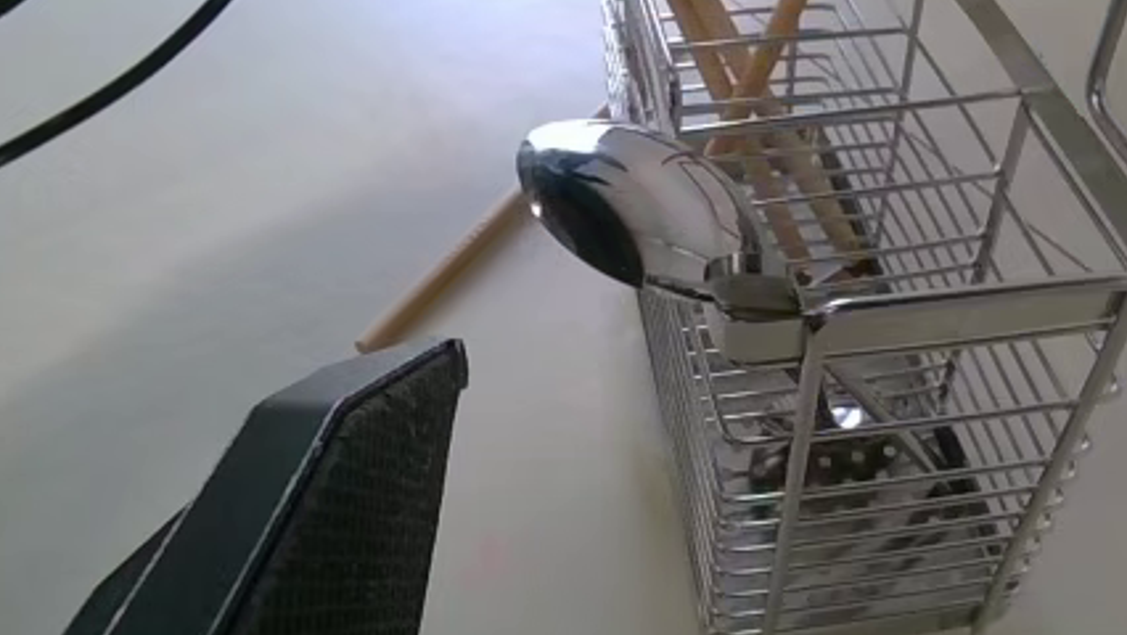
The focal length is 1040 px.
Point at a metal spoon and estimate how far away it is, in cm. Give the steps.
Location: (638, 207)
Endpoints: (632, 283), (697, 153)
Span in the image = √((697 − 632)² + (283 − 153)²) = 145 px
Physical span ≈ 2.5 cm
Depth = focal length × physical span ÷ span in the image = 1040 × 2.5 ÷ 145 = 17.9 cm
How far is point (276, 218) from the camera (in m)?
0.402
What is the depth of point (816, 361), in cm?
17.1
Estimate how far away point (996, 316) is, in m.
0.175
